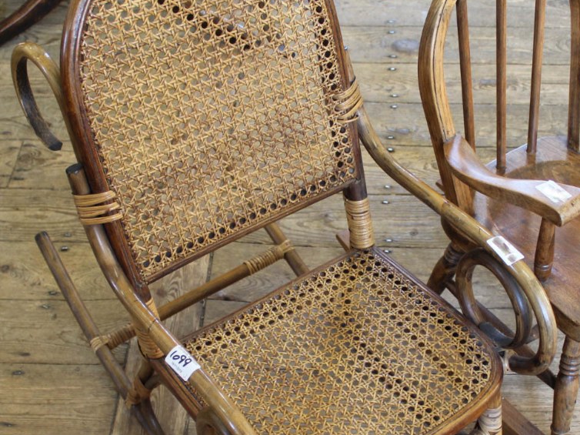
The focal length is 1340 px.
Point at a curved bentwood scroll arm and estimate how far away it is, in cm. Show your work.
Position in the image: (486, 249)
Edge pixels: (361, 111), (554, 353)
Size in pixels = √((554 - 361)² + (353 - 111)²) = 310 px
Actual size ≈ 30.4 cm
Distance from the camera = focal length × actual size / size in pixels = 1340 × 30.4 / 310 = 131.4 cm
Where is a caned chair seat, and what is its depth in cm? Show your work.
Position in the image: (348, 374)
Edge pixels: (213, 376), (499, 369)
Size in pixels = √((499 - 213)² + (376 - 369)²) = 286 px
Actual size ≈ 28.6 cm
Distance from the camera = focal length × actual size / size in pixels = 1340 × 28.6 / 286 = 134.0 cm
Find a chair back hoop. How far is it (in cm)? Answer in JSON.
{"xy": [207, 81], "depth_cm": 131.1}
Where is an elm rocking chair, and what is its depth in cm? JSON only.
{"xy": [566, 184], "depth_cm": 146.0}
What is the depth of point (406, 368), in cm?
134.1
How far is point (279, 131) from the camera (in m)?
1.378
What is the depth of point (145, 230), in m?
1.307
